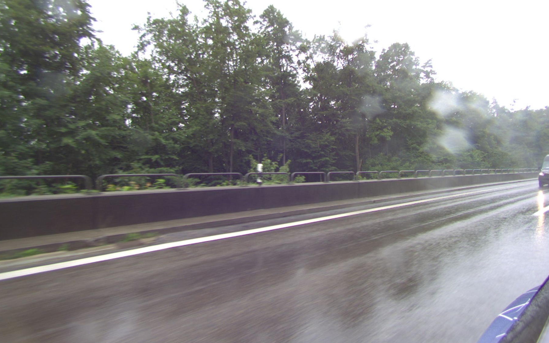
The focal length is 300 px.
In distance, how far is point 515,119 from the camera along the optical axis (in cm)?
6783

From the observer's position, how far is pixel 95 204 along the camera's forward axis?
625cm

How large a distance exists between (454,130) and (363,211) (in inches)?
1871

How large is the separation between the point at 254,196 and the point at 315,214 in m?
1.95

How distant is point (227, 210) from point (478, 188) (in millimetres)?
18537

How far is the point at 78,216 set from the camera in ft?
19.9

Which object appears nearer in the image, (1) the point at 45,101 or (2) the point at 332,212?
(2) the point at 332,212

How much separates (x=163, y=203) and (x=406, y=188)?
12838mm

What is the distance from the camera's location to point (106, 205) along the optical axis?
645cm

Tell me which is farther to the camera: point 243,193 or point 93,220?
point 243,193

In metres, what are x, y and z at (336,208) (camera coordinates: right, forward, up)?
(2.15, 10.59, -1.23)

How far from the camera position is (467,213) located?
977 cm

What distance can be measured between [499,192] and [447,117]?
3321 cm

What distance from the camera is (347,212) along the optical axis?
980 centimetres

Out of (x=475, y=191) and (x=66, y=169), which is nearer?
(x=475, y=191)

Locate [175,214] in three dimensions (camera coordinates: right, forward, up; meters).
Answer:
(-2.47, 7.43, -1.03)

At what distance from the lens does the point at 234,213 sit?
27.7 feet

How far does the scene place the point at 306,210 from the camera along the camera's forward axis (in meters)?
9.60

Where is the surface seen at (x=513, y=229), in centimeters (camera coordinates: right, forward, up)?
(568, 738, -132)

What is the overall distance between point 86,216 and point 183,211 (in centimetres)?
216

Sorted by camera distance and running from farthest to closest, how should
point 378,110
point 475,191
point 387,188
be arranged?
point 378,110 → point 475,191 → point 387,188

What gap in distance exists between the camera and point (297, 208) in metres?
9.51

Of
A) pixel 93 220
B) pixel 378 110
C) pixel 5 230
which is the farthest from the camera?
pixel 378 110
